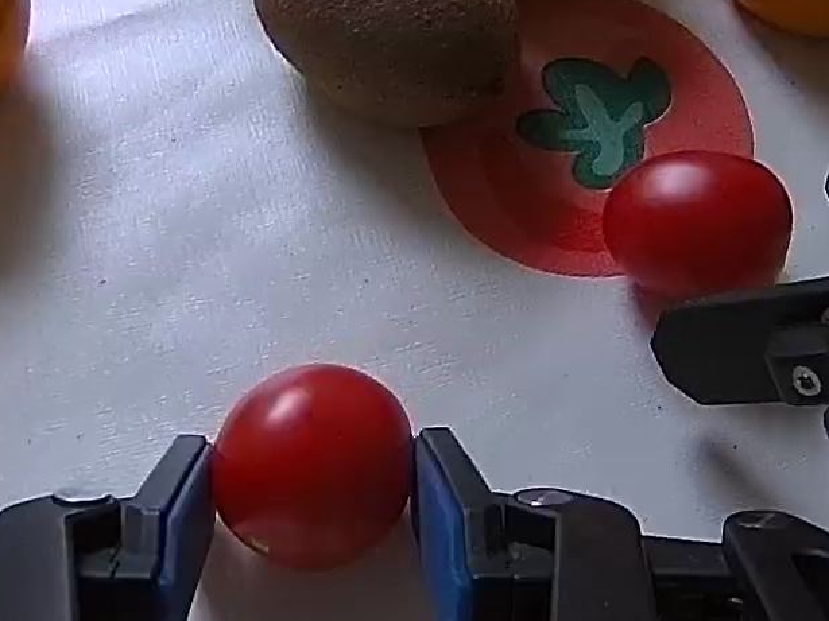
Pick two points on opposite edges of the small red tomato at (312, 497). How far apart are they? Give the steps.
Actual size ≈ 3.1 cm
Endpoints: (312, 364), (312, 570)
Size in pixels = 570 − 364 = 206 px
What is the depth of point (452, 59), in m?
0.194
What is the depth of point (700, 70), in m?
0.220
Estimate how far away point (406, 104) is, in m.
0.199
